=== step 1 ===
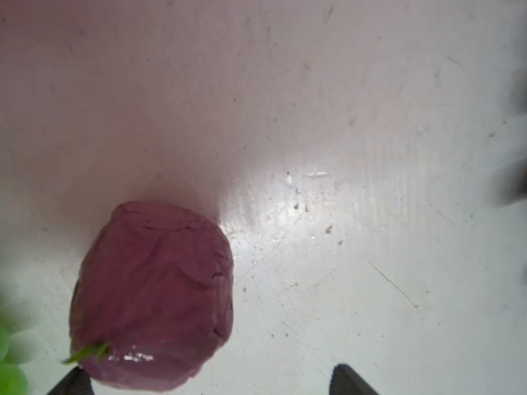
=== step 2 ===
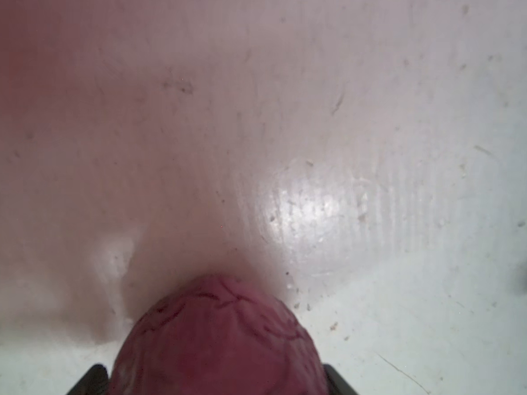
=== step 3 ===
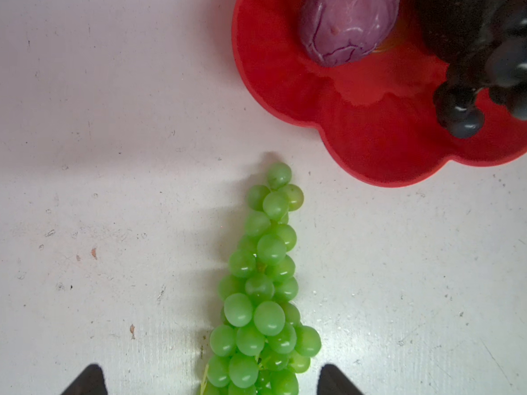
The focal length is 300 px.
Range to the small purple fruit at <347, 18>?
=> 19.7 centimetres
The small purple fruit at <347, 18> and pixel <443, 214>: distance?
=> 16.5 centimetres
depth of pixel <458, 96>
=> 20.7 centimetres
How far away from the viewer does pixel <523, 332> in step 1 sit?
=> 20.7 centimetres
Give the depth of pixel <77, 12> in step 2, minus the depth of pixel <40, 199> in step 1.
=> -4.0 centimetres
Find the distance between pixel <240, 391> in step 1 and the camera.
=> 16.9 centimetres
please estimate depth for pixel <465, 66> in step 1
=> 12.7 centimetres
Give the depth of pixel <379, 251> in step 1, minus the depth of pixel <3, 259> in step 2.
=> 7.9 centimetres
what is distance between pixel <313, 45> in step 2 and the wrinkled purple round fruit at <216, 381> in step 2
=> 7.9 centimetres
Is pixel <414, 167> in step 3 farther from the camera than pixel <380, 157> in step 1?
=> yes
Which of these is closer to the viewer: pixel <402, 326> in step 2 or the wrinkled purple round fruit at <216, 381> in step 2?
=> the wrinkled purple round fruit at <216, 381> in step 2
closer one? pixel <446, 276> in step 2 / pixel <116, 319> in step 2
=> pixel <116, 319> in step 2
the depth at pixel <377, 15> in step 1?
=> 11.1 centimetres
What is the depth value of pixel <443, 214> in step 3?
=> 27.1 centimetres
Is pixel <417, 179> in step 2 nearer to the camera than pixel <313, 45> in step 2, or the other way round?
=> pixel <313, 45> in step 2
